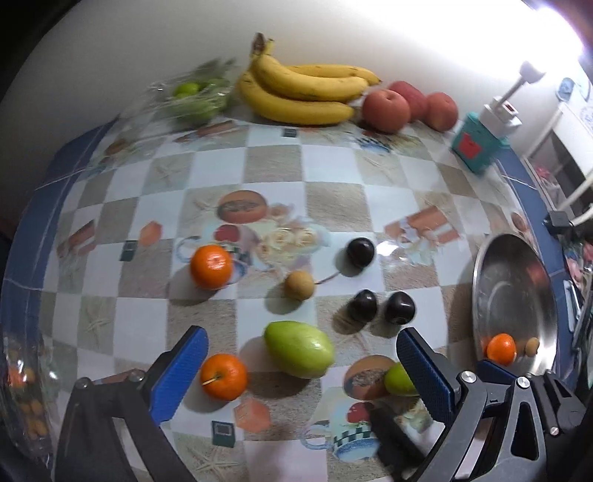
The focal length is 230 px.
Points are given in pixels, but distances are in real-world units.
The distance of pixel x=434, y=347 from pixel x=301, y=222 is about 18 cm.
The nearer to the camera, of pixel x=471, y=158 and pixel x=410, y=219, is pixel x=410, y=219.
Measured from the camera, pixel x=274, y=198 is 23 cm away.
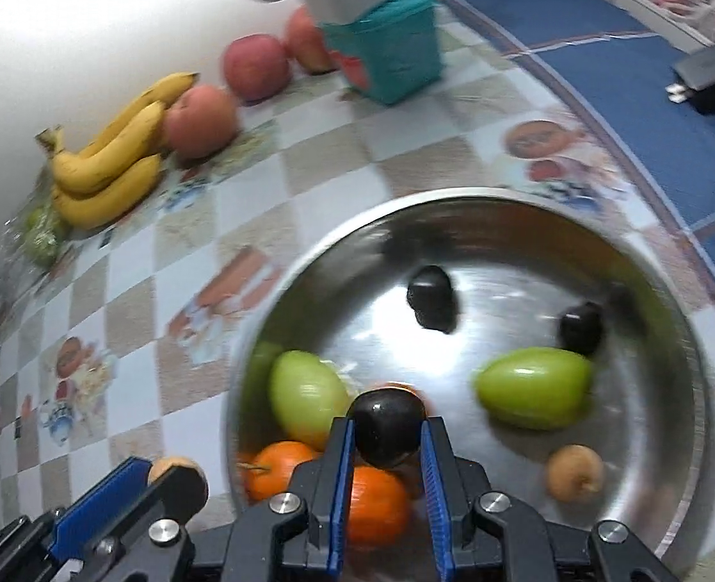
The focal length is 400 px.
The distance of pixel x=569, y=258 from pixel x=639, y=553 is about 16 cm.
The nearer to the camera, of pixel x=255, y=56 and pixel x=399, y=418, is pixel x=399, y=418.
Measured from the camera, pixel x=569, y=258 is 18 cm away.
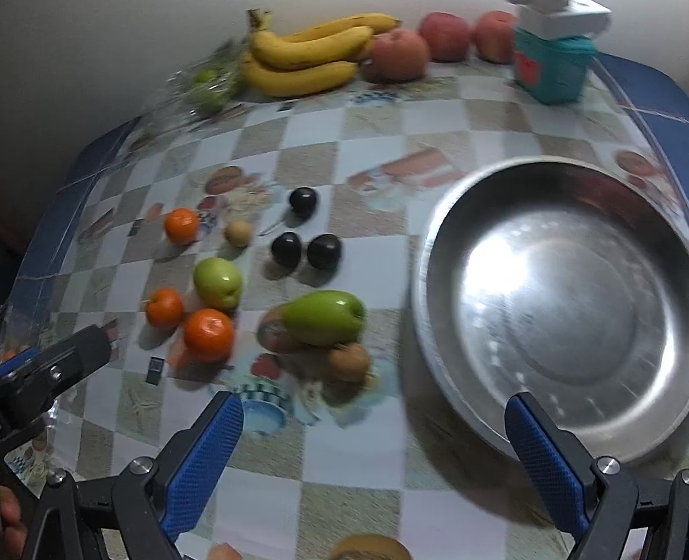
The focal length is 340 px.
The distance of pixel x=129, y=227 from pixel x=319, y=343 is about 33 cm.
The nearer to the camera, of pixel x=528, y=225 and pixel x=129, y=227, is pixel x=528, y=225.
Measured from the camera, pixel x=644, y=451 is 12 cm away.
